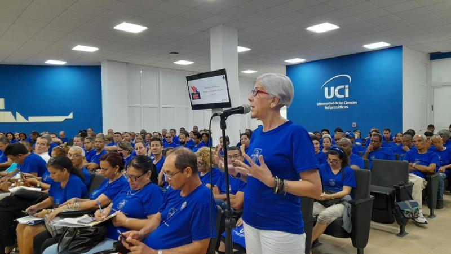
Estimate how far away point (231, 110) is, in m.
1.50
